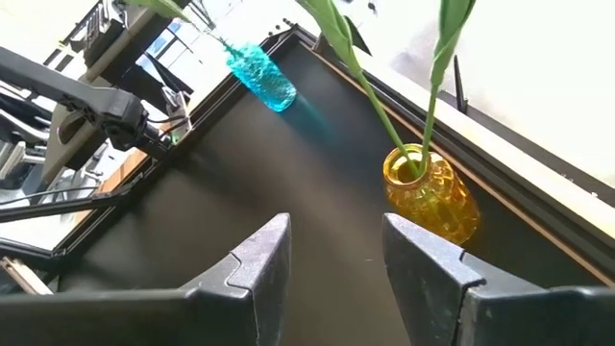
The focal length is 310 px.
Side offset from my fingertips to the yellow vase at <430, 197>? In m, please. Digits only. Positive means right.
+0.075
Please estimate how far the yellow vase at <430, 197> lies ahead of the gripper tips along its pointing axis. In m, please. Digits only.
0.112
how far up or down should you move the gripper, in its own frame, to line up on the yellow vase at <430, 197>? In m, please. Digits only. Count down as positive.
+0.041
